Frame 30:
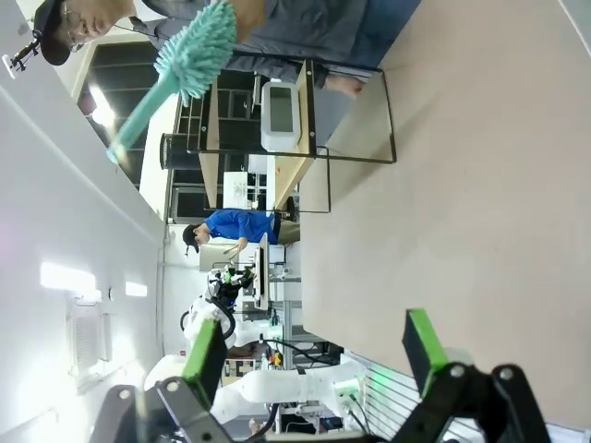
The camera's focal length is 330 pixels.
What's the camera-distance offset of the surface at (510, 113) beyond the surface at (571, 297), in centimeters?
by 7.7 centimeters

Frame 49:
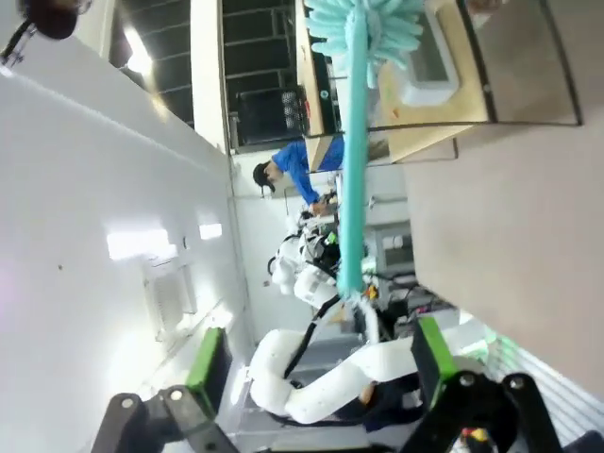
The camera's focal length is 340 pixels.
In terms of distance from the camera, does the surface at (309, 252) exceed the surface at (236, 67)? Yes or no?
no

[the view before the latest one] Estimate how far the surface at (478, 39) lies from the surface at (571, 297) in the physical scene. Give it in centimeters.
About 31.8 centimeters apart.

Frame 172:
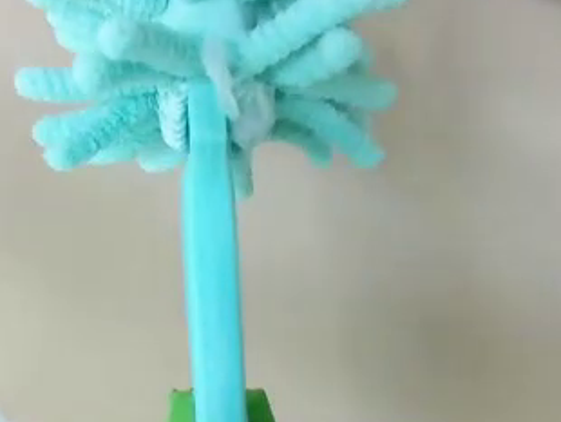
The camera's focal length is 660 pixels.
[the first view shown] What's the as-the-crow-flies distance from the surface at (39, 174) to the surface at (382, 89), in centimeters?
approx 250.7 centimeters

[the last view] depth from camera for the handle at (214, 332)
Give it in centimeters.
About 11.8 centimeters.

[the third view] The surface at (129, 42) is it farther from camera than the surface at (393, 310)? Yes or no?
no

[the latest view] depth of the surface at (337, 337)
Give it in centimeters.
I'd say 35.0 centimeters.

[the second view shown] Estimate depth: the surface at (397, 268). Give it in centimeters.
237.2 centimeters from the camera.

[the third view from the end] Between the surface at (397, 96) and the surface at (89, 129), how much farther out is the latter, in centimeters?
Just about 219.0 centimeters.

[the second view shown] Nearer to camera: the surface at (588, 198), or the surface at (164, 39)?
The surface at (588, 198) is nearer the lens.

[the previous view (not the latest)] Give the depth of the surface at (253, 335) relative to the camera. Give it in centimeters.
It's 649.5 centimeters away.

